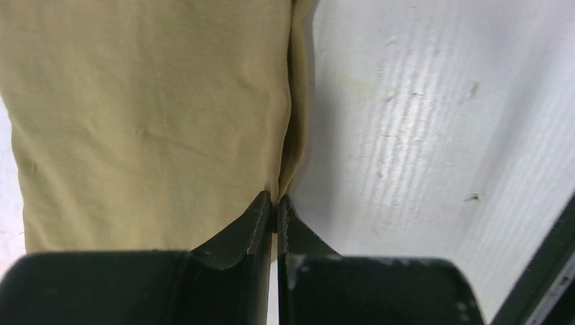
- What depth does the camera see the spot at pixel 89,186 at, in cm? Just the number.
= 16.8
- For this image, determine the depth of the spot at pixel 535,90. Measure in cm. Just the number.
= 11.5
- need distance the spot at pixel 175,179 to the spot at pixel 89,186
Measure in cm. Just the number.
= 5.6
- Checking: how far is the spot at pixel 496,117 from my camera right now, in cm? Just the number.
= 12.1
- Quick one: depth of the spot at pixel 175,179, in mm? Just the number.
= 156
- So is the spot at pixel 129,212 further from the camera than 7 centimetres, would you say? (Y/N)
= Y
